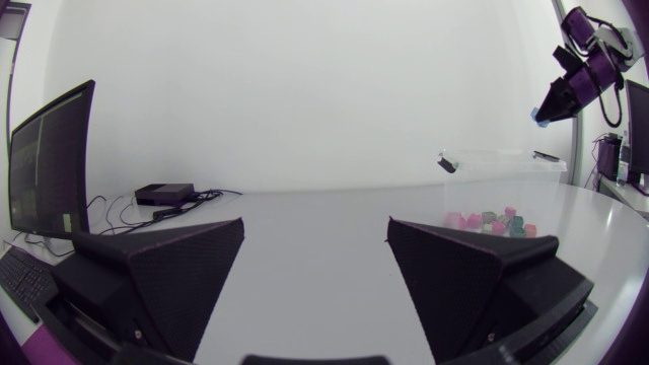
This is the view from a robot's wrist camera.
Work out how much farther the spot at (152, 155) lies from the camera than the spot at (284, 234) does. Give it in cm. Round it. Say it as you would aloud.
thirty-one centimetres
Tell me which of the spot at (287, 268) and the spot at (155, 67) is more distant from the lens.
the spot at (155, 67)
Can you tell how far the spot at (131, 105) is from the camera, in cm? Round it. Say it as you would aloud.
seventy-eight centimetres
